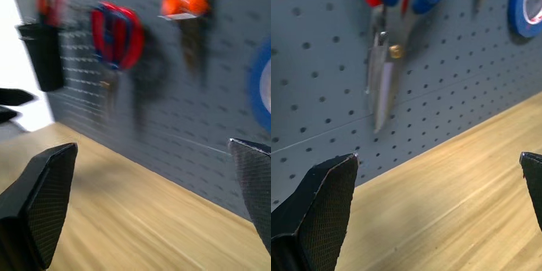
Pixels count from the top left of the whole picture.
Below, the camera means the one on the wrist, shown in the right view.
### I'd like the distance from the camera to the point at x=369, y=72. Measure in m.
0.23 m

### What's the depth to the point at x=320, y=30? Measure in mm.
187 mm

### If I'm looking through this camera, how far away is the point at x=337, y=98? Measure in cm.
23 cm

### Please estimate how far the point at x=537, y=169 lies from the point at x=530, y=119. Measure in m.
0.35 m

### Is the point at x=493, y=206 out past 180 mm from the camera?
yep

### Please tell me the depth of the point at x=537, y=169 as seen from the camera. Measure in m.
0.09 m

